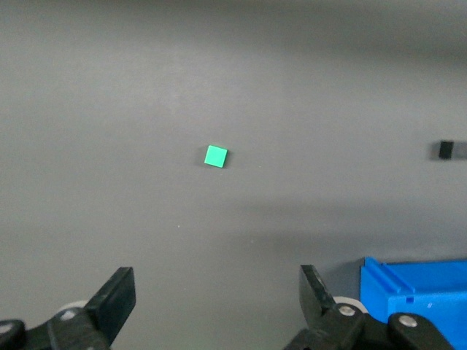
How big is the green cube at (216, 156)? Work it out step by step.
Actual size: about 4.2 cm
Edge pixels: (206, 153), (226, 159)
Apparent size = sqrt((226 - 206)^2 + (159 - 153)^2) = 21 px
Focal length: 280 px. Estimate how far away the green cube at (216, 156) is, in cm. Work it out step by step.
Distance = focal length * actual size / apparent size = 280 * 4.2 / 21 = 56.0 cm
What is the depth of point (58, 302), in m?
0.623
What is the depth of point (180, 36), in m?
0.539
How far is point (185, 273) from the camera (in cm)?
61.4
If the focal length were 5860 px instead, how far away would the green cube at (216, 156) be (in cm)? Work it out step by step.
Distance = focal length * actual size / apparent size = 5860 * 4.2 / 21 = 1172.0 cm
